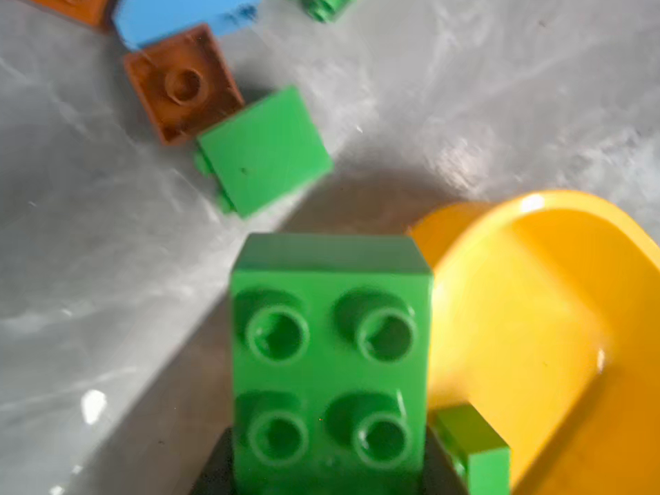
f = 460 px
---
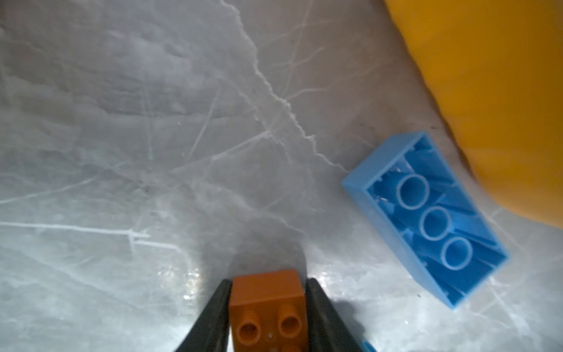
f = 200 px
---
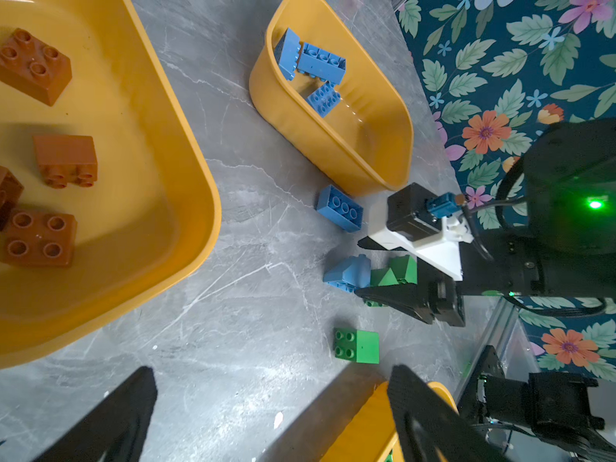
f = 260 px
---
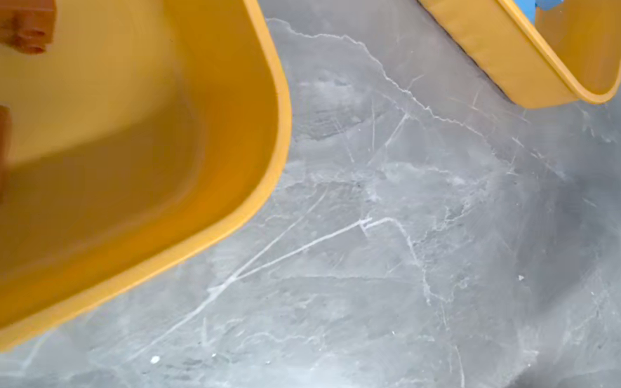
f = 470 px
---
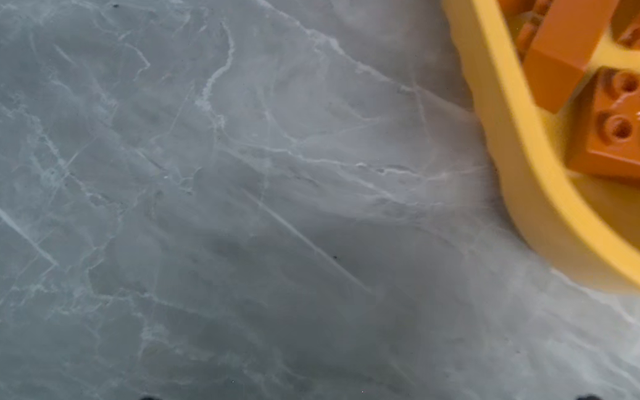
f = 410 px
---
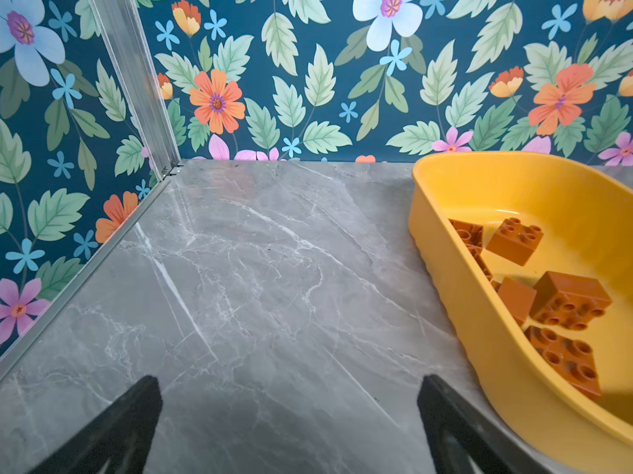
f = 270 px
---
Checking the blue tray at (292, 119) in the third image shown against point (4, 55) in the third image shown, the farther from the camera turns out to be the blue tray at (292, 119) in the third image shown.
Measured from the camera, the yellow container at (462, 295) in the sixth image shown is 7.3 in away.
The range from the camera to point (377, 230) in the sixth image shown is 11.8 in.
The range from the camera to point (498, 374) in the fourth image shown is 12.5 in.
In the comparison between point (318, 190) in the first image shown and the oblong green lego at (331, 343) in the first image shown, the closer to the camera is the oblong green lego at (331, 343) in the first image shown.
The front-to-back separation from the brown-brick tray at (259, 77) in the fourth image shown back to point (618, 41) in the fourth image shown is 5.6 in.
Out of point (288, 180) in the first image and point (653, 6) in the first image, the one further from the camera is point (653, 6) in the first image.
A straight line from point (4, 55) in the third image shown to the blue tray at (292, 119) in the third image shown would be 9.1 in long.
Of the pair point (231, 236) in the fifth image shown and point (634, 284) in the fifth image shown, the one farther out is point (231, 236) in the fifth image shown.
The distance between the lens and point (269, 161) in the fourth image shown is 7.3 in.
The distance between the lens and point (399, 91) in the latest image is 16.0 in.
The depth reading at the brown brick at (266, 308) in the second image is 3.0 in.
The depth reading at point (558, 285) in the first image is 9.0 in.
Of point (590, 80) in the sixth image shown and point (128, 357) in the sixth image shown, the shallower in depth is point (128, 357) in the sixth image shown.
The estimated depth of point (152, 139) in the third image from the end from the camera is 8.9 in.
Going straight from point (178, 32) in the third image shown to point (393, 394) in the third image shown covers 13.6 in.
